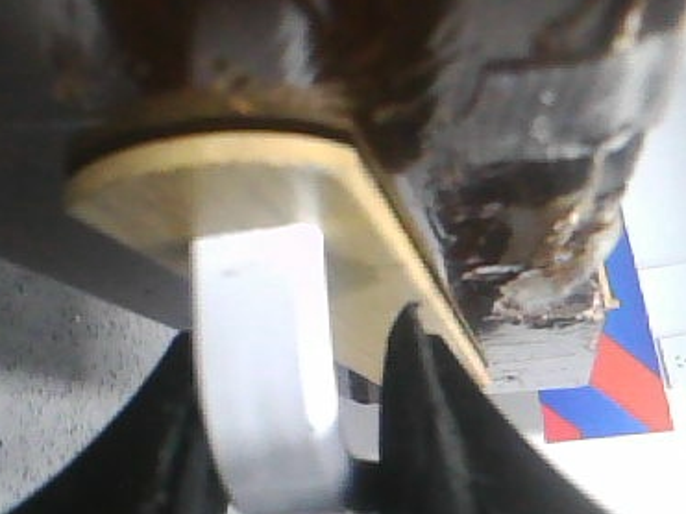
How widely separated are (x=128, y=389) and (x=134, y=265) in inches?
11.00

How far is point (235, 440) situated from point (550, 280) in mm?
96

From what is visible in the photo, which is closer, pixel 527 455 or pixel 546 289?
pixel 527 455

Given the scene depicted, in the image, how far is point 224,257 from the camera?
9.6cm

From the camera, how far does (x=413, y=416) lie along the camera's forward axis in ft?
0.346

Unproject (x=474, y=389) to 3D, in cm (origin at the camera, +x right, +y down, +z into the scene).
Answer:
(1.5, 1.5, 10.7)

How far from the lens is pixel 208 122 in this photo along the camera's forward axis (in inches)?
3.18

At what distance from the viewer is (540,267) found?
0.520ft

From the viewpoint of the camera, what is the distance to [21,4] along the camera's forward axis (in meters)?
0.062

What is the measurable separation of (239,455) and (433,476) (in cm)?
2.0

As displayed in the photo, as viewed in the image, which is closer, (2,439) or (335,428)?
(335,428)

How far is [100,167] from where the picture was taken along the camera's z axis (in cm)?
8.3

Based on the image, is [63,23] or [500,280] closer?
[63,23]

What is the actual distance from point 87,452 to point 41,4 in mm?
47

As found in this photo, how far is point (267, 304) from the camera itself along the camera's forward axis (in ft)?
0.311

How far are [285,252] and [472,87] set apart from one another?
0.089ft

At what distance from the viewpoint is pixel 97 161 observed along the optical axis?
8.4 centimetres

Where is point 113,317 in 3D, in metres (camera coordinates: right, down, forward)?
(-0.097, 0.025, 0.381)

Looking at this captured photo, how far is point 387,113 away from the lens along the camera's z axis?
84mm

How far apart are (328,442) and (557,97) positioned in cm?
4.2

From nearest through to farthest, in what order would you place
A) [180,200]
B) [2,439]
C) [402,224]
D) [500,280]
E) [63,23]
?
[63,23]
[180,200]
[402,224]
[500,280]
[2,439]

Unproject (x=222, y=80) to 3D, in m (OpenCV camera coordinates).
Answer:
(-0.010, -0.015, 0.074)

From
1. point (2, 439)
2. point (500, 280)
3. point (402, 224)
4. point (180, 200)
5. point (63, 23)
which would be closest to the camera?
point (63, 23)
